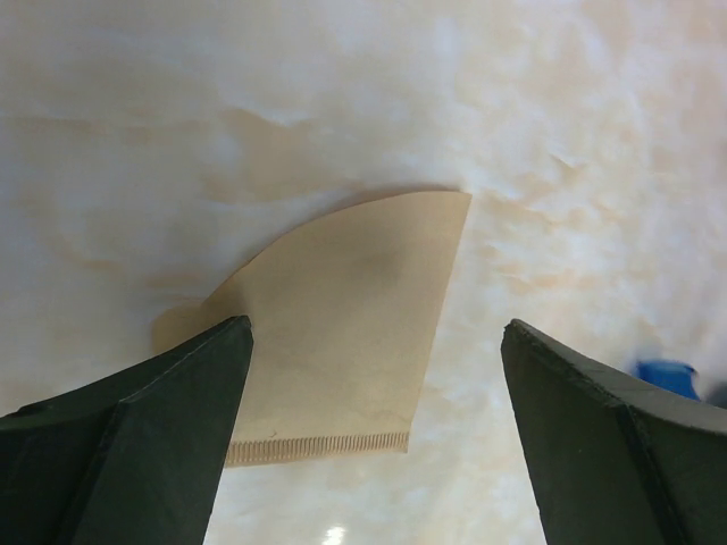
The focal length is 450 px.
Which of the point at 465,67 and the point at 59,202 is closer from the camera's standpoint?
the point at 59,202

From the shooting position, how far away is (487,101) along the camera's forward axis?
7.07 inches

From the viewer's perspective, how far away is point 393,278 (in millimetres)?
176

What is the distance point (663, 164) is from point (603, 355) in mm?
119

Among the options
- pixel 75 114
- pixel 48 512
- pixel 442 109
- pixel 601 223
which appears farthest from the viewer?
pixel 601 223

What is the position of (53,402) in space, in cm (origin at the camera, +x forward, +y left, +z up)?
(7.8, 5.6, -2.3)

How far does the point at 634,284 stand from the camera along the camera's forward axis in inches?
10.70

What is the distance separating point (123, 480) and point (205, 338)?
0.154 ft

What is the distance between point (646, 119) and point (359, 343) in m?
0.199

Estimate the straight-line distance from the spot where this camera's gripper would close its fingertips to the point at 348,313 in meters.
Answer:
0.023

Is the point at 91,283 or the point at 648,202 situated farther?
the point at 648,202

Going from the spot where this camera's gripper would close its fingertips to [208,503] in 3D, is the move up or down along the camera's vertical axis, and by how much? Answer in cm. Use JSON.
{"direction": "down", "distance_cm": 4.2}

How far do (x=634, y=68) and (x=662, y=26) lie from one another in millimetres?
28

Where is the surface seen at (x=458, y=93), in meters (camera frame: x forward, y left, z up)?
(0.171, -0.035, 0.070)

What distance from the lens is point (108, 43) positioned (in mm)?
113

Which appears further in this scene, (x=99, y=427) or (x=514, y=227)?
(x=514, y=227)

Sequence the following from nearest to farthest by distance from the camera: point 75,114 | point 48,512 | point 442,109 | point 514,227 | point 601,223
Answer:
point 48,512 < point 75,114 < point 442,109 < point 514,227 < point 601,223

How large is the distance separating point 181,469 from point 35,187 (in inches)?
3.16

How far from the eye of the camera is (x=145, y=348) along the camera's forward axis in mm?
136

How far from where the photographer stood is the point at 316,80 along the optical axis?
0.467ft

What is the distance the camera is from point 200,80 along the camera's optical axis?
12.6 cm

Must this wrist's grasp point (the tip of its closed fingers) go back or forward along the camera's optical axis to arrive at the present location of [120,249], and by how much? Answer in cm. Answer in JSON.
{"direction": "back", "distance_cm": 2.4}

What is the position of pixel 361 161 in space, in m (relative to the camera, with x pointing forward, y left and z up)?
(0.158, 0.003, 0.040)

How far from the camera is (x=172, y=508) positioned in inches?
3.76

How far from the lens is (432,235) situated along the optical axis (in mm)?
181

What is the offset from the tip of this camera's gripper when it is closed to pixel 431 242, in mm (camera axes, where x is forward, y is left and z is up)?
(32, -24, 32)

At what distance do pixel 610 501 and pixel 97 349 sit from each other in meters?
0.134
